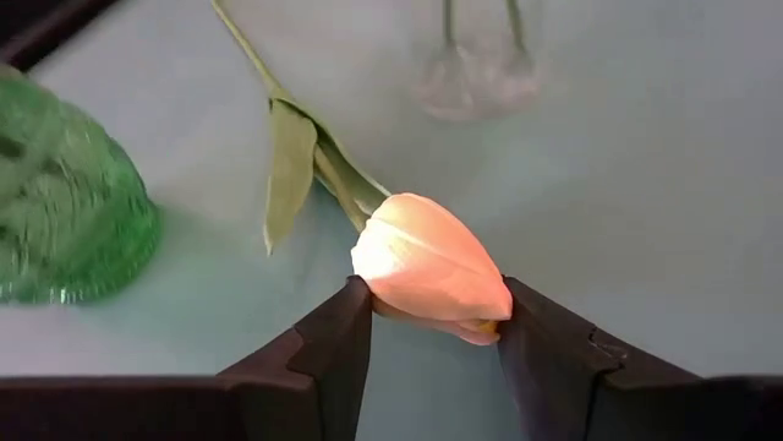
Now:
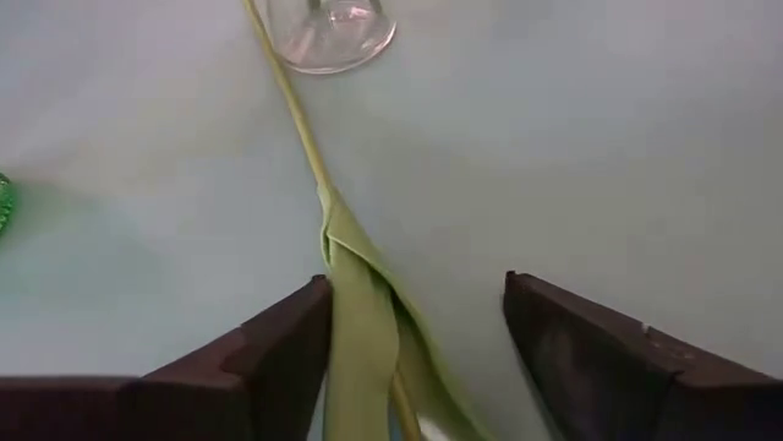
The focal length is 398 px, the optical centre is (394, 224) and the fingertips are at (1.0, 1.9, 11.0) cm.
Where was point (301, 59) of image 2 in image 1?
[430, 95]
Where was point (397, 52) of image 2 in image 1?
[531, 103]
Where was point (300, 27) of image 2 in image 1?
[432, 60]
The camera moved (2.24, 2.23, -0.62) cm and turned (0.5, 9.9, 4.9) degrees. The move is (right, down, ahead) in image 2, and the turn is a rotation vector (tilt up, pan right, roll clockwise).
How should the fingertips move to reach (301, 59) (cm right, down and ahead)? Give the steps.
In image 1: (430, 95)
Lens distortion: small
With the camera's turn undone = (430, 95) rotated by (-0.5, -9.9, -4.9) degrees = (350, 99)
Disparity in x = 350 - 301 = 49 px
Pixels from centre = 350 - 394 = -44 px
Depth = (focal length * move right - pixels from centre * move ahead) / disparity = (398 * 2.24 - (-44) * (-0.62)) / 49 = (891.52 - 27.28) / 49 = 864.24 / 49 = 17.6 cm
Right of the camera = (x - centre x) * depth / focal length = (301 - 394) * 17.6 / 398 = -4.1 cm
Down from the camera = (y - centre y) * depth / focal length = (59 - 224) * 17.6 / 398 = -7.3 cm
Offset = (right, down, depth) - fingertips = (-4.1, -7.3, 17.6) - (1.0, 1.9, 11.0) = (-5.1, -9.2, 6.6) cm
Would closing now pinch that exact spot? no
